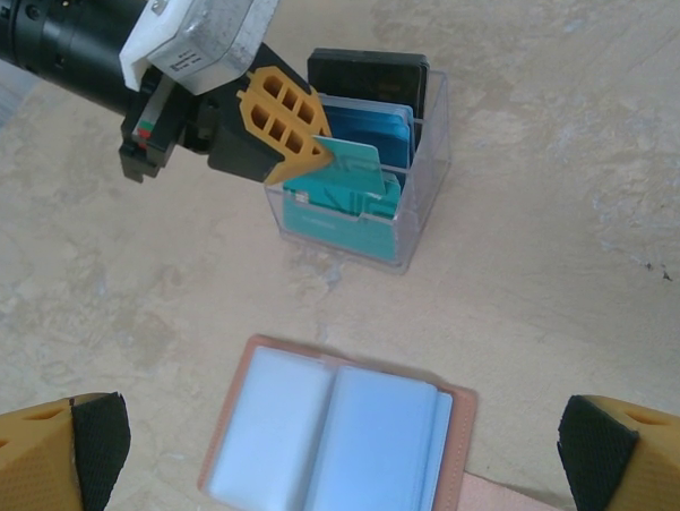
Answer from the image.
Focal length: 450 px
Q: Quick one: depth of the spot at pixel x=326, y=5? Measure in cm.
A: 44.4 centimetres
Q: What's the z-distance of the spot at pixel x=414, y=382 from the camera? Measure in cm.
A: 26.1 centimetres
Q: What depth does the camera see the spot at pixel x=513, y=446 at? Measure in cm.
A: 24.1 centimetres
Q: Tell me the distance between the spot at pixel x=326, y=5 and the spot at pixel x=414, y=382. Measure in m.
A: 0.377 metres
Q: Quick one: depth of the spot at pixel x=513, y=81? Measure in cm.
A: 33.2 centimetres
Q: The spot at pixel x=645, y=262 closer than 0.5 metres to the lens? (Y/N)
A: Y
